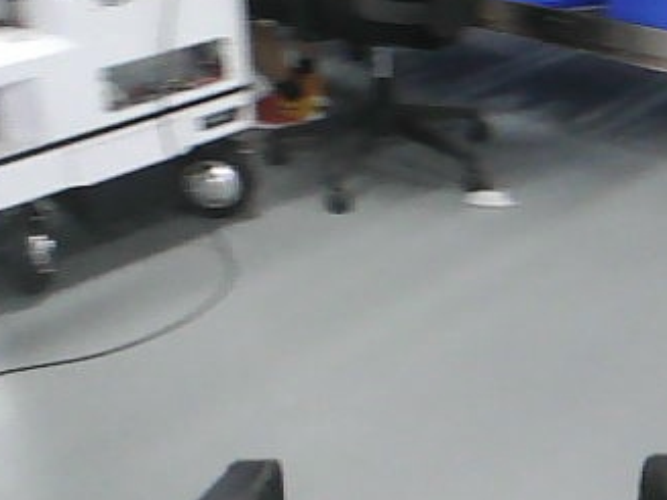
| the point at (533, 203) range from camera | 8.1 feet |
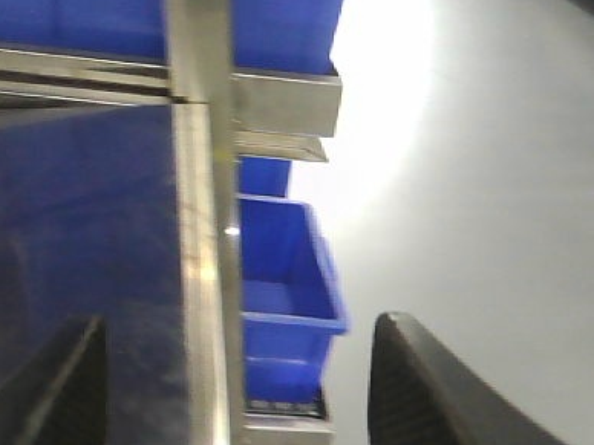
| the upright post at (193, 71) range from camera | 2.5 feet |
